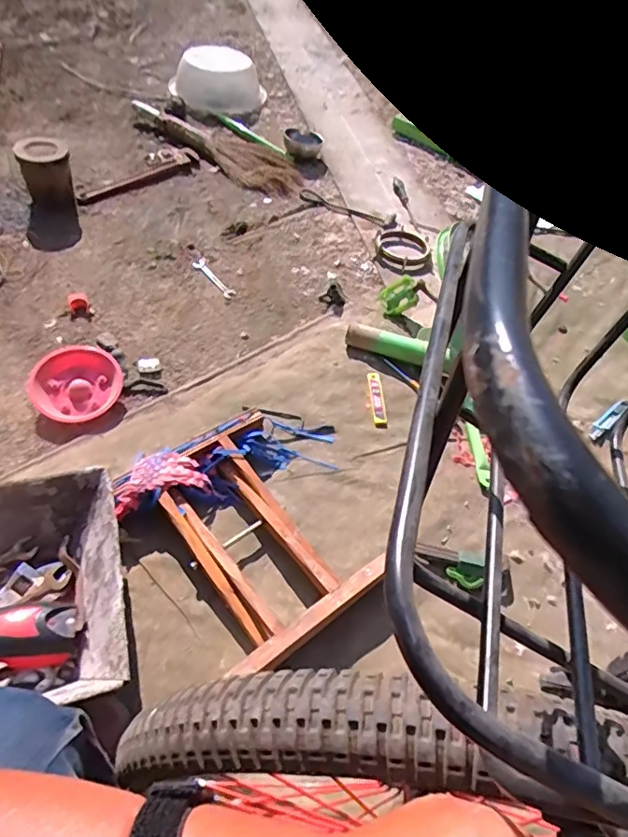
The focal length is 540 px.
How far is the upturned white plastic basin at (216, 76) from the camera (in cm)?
163.9
